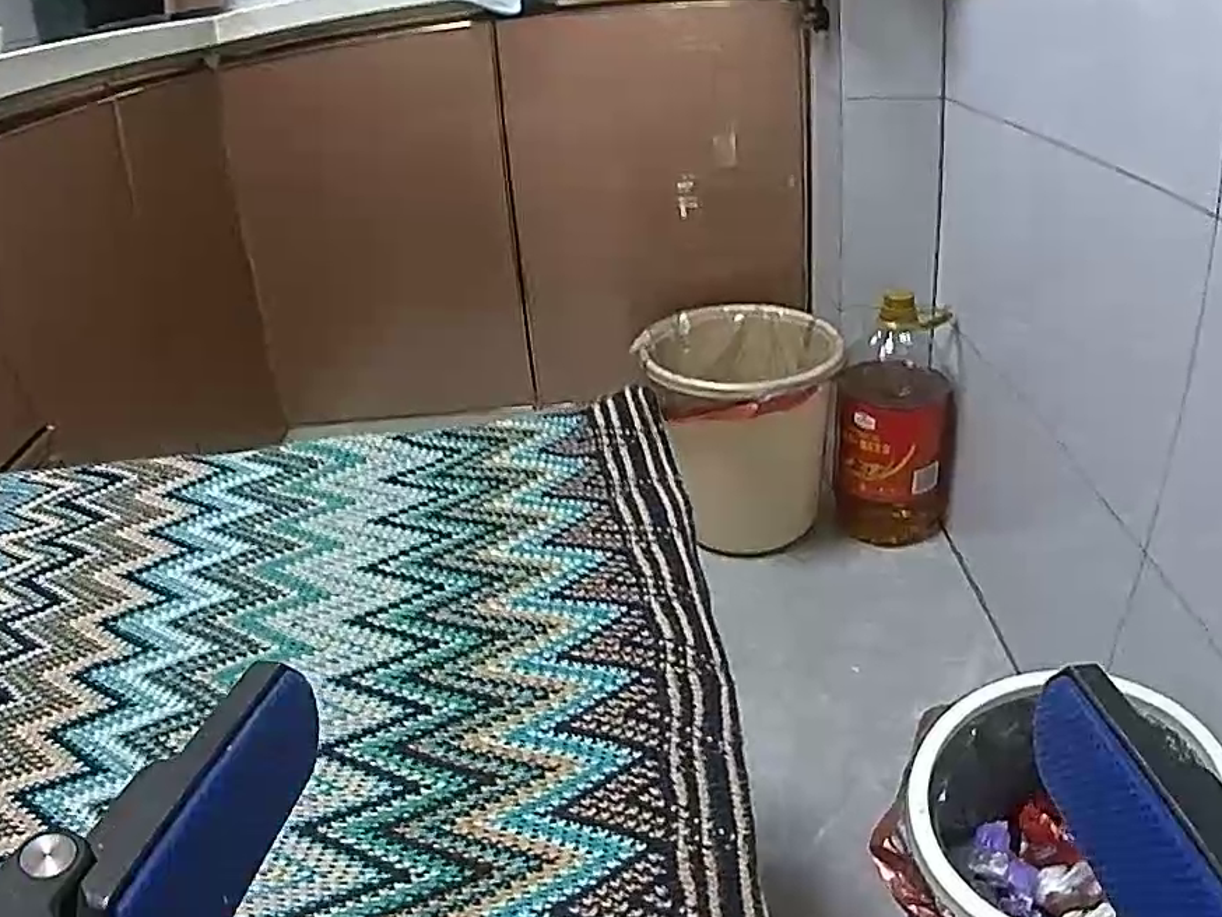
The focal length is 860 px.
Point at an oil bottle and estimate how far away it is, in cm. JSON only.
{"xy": [895, 441], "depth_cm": 113.0}
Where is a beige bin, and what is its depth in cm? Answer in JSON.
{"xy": [741, 434], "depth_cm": 108.7}
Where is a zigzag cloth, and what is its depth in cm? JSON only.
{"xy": [357, 671], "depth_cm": 37.3}
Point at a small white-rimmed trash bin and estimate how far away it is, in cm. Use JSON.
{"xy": [937, 797], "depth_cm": 55.3}
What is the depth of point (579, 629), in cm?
39.4
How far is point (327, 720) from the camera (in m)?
0.35
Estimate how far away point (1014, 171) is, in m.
0.87
